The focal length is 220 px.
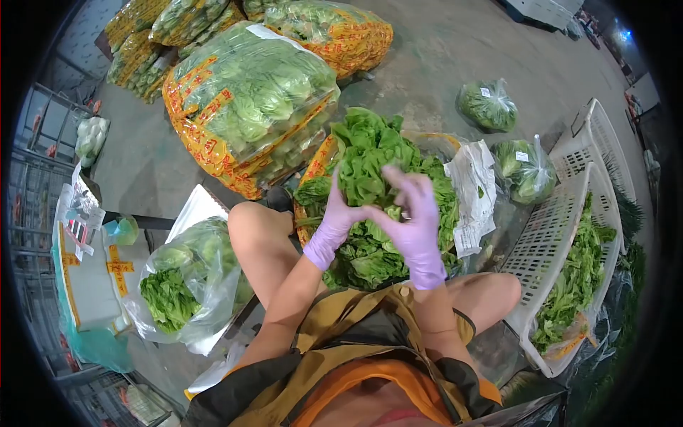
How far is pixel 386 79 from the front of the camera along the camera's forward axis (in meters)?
0.867

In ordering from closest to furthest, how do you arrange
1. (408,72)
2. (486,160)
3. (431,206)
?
1. (431,206)
2. (486,160)
3. (408,72)

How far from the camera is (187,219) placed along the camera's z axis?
0.714 m

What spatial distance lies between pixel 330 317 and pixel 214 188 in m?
0.779

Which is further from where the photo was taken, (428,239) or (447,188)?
(447,188)

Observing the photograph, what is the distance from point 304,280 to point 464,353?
0.302 meters

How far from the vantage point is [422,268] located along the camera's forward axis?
278mm

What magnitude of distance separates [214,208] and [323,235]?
0.562 m

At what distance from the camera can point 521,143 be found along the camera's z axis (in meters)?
0.656

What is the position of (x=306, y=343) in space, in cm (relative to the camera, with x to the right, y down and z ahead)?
(-7.8, 28.6, 39.8)

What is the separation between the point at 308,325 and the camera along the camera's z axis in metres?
0.413

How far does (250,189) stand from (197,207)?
242mm

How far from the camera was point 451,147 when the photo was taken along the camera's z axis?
0.732 m

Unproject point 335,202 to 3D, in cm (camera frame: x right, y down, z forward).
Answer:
(-1.1, -1.1, 34.2)

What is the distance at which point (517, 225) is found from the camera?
737 mm

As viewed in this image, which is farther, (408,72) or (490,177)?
(408,72)

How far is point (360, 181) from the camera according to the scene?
24.6 centimetres

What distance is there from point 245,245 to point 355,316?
0.287 m

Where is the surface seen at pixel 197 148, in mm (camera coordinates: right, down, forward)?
(-346, -146, 422)

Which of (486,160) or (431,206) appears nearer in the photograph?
(431,206)

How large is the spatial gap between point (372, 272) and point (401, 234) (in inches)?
17.75

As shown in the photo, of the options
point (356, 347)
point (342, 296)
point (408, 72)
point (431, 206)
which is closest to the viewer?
point (431, 206)

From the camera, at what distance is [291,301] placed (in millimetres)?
342
